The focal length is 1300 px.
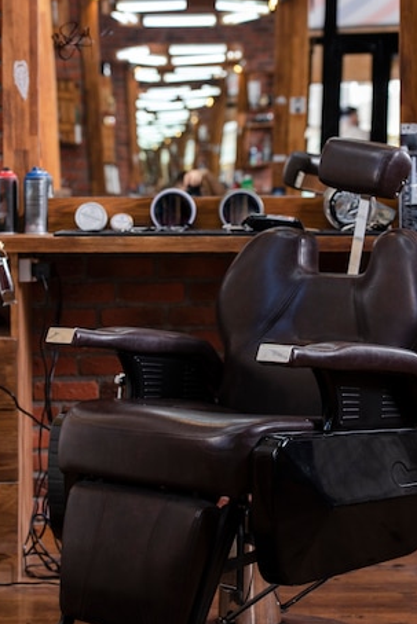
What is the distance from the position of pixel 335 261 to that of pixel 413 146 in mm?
409

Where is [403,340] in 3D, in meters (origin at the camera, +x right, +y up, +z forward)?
(0.42, -0.06, 2.77)

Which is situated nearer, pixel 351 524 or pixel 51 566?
pixel 351 524

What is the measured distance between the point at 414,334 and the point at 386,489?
374 millimetres

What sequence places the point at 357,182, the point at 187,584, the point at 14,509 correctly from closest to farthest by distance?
the point at 187,584
the point at 357,182
the point at 14,509

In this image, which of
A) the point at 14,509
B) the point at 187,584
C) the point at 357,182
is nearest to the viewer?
the point at 187,584

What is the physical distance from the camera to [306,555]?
245cm

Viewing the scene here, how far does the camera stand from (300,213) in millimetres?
3890

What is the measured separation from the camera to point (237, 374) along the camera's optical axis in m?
3.03

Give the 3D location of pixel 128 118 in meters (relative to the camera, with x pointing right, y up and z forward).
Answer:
(-0.25, 0.60, 4.04)

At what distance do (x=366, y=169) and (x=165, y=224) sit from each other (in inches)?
41.4

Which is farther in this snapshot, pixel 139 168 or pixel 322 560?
pixel 139 168

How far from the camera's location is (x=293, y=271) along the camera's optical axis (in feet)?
10.1

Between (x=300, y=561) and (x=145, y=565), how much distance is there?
0.97 feet

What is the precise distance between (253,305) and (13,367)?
76cm

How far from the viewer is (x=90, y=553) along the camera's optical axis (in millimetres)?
2575

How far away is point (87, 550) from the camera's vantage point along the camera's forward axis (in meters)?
2.58

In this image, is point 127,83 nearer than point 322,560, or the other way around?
point 322,560

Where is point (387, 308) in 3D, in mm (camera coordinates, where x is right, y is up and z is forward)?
(392, 8, 2835)

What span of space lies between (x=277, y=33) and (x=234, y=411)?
1.44 m

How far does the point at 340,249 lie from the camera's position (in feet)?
11.5

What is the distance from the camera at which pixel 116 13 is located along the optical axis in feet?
12.9

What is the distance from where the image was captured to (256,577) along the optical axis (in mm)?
2905
